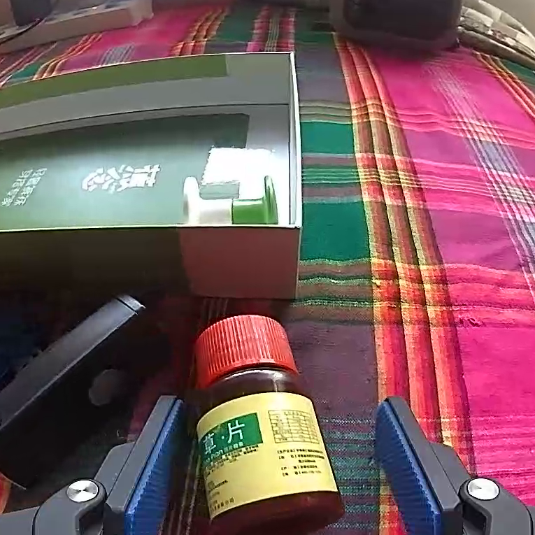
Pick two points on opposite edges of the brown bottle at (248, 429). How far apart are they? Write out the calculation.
Actual span ≈ 3.0 cm
Edge pixels: (196, 443), (316, 413)
Span in pixels = √((316 − 196)² + (443 − 413)²) = 124 px
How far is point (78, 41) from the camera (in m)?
0.370
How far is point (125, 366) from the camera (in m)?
0.121
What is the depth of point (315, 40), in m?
0.336
